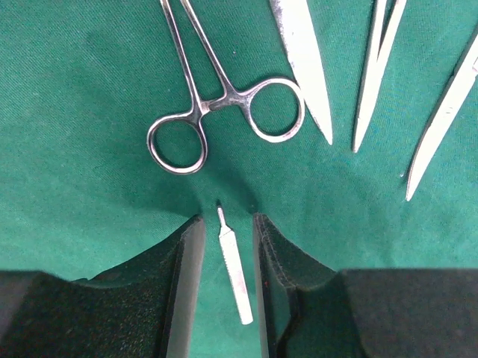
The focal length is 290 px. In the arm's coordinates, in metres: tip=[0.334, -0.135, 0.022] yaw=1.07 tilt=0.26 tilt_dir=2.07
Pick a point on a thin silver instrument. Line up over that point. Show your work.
Thin silver instrument: at (291, 13)
Going straight down, the gripper lands at: (226, 215)
Error right in the image: about 0.024 m
Error up in the image: about 0.091 m
Image right, in the arm's axes = (cos(yaw), sin(yaw)) = (cos(1.07), sin(1.07)) = (0.480, 0.877)
Image up, in the arm's axes = (-sin(yaw), cos(yaw)) = (-0.877, 0.480)
Move = error right * image right + error up * image up = 0.024 * (0.480, 0.877) + 0.091 * (-0.877, 0.480) = (-0.068, 0.065) m
Goal = tip + move = (0.334, -0.135) + (-0.068, 0.065) = (0.266, -0.070) m
Length of the move = sqrt((-0.068)^2 + 0.065^2) = 0.094 m
Already lined up (within 0.02 m)? 0.094 >= 0.02, so no
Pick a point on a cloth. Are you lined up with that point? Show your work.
Cloth: at (90, 74)
Going straight down, the gripper lands at: (226, 215)
Error right in the image: about -0.045 m
Error up in the image: about 0.074 m
Image right, in the arm's axes = (cos(yaw), sin(yaw)) = (cos(1.07), sin(1.07)) = (0.480, 0.877)
Image up, in the arm's axes = (-sin(yaw), cos(yaw)) = (-0.877, 0.480)
Move = error right * image right + error up * image up = -0.045 * (0.480, 0.877) + 0.074 * (-0.877, 0.480) = (-0.086, -0.004) m
Goal = tip + move = (0.334, -0.135) + (-0.086, -0.004) = (0.248, -0.139) m
Length of the move = sqrt((-0.086)^2 + (-0.004)^2) = 0.086 m
Lined up (within 0.02 m)? 0.086 >= 0.02, so no
